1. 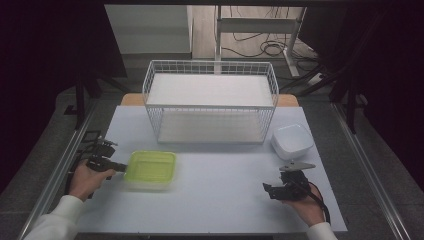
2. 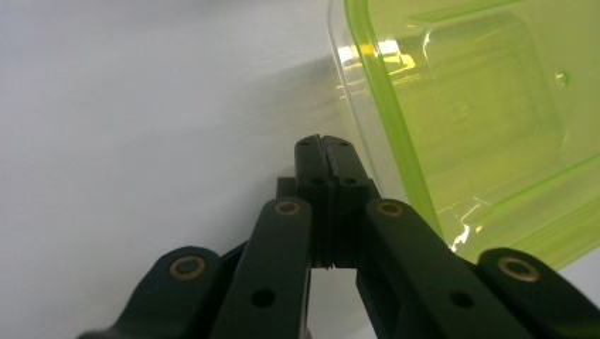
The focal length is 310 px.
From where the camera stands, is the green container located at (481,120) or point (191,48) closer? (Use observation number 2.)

Point (191,48).

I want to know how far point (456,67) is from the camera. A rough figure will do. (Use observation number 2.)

About 20 centimetres.

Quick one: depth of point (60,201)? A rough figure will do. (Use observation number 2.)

About 13 centimetres.

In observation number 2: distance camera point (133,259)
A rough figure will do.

About 14 centimetres.

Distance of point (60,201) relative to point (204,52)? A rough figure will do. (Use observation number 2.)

About 9 centimetres.

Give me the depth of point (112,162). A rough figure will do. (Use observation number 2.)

About 14 centimetres.

